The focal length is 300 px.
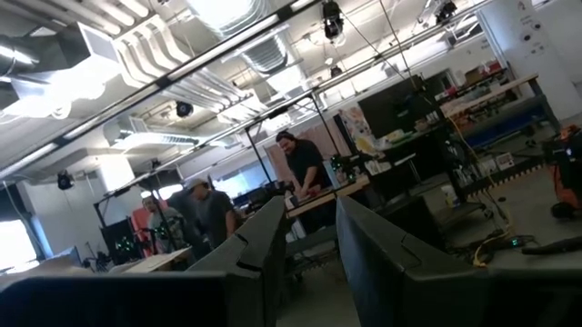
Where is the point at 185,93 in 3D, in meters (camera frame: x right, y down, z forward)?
(-1.309, -0.892, 3.732)

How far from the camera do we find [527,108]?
11.874 ft

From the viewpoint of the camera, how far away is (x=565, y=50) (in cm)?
416.1

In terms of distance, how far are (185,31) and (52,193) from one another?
3665mm

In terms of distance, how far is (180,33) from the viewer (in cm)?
300.9

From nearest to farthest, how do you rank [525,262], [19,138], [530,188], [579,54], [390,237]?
[390,237] < [525,262] < [530,188] < [19,138] < [579,54]

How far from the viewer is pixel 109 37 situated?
2.62 meters

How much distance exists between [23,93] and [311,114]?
12.425 ft

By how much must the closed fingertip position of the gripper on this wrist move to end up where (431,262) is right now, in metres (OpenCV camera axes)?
(0.019, 0.002, -0.048)

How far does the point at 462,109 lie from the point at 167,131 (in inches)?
168.52

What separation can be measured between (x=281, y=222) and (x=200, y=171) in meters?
5.49

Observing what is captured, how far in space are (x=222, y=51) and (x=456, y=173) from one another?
113.29 inches

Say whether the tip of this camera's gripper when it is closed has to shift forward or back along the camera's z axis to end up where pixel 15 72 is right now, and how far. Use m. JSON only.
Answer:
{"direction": "forward", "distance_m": 1.961}

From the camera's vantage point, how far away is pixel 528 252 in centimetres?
198.6

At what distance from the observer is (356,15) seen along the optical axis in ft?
13.62

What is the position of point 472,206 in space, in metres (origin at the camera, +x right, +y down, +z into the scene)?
(1.869, 0.442, 2.993)

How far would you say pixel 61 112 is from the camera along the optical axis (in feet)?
8.69

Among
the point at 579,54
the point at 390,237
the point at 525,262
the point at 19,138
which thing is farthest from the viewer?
the point at 579,54

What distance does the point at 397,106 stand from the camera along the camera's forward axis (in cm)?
293.1

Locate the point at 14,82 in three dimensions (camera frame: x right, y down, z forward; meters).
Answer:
(-1.988, -0.587, 2.112)

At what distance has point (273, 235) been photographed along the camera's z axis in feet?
0.24

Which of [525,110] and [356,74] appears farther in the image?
[356,74]

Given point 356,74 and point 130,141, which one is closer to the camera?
point 130,141

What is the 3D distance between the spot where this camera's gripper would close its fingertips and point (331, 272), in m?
3.24

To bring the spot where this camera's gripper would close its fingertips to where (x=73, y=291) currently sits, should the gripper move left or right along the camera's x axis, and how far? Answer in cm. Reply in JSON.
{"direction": "left", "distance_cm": 3.7}

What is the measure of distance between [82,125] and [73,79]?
4.576ft

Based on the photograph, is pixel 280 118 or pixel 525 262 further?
pixel 280 118
